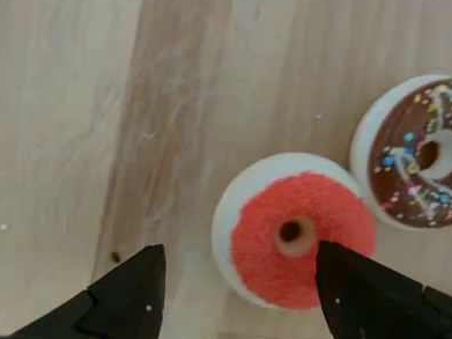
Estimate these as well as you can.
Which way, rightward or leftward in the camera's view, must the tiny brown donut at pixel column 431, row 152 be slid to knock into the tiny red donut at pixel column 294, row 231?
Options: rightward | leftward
leftward
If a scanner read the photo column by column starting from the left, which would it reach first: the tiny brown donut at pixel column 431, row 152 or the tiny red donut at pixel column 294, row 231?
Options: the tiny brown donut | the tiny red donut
the tiny red donut
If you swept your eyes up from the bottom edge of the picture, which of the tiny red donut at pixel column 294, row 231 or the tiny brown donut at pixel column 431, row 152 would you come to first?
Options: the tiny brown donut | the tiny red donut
the tiny red donut
